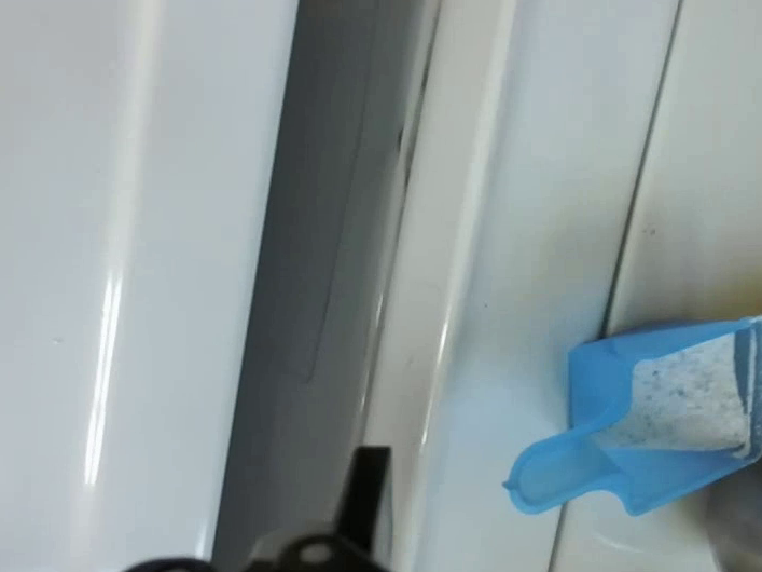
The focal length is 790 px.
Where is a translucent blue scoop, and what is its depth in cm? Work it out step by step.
Pixel: (673, 379)
Endpoints: (632, 331), (647, 510)
Span in pixels = sqrt((647 - 632)**2 + (510 - 331)**2) = 180 px
Actual span ~ 6.6 cm
Distance from the camera = focal length * actual span / span in pixels = 790 * 6.6 / 180 = 29.0 cm
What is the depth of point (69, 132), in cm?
19.1
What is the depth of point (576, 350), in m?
0.306
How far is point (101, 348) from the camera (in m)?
0.209
